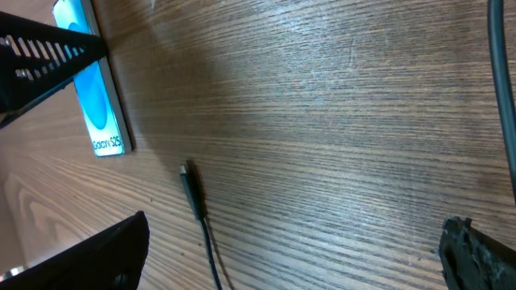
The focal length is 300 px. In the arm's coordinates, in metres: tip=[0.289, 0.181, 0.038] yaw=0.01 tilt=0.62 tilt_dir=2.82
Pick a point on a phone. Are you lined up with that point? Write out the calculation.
Phone: pixel (72, 7)
Going straight down, the gripper lands at: (359, 177)
Offset right in the picture ≈ -0.255 m
Offset up in the picture ≈ 0.088 m
Picture right, in the arm's axes = (cos(yaw), sin(yaw)) = (cos(0.01), sin(0.01)) = (1.000, 0.010)
Picture up, in the arm's axes = (-sin(yaw), cos(yaw)) = (-0.010, 1.000)
Move = offset right * picture right + offset up * picture up = -0.255 * (1.000, 0.010) + 0.088 * (-0.010, 1.000) = (-0.256, 0.085) m
Target = tip + move = (0.289, 0.181) + (-0.256, 0.085) = (0.033, 0.266) m
Distance to move = sqrt((-0.256)^2 + 0.085^2) = 0.270 m
Lined up (within 0.02 m)? 0.270 >= 0.02, so no
